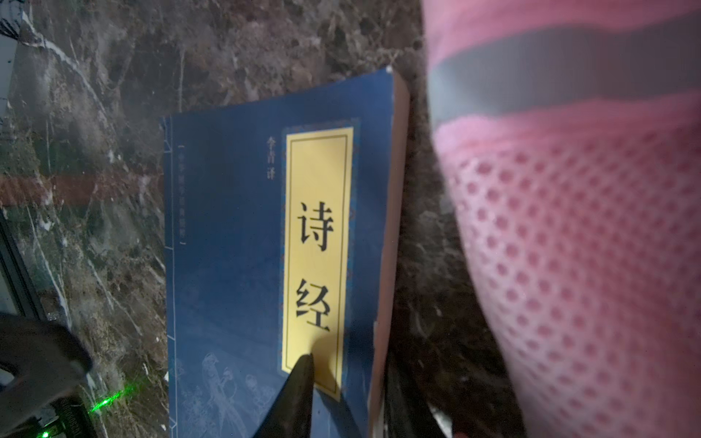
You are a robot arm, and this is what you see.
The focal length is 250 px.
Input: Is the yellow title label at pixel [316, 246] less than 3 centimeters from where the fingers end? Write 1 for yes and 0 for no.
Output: 0
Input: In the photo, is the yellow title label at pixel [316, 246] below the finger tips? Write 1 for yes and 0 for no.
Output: 0
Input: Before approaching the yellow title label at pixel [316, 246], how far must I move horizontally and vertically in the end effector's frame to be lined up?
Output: 1.0 centimeters to the left / 4.1 centimeters up
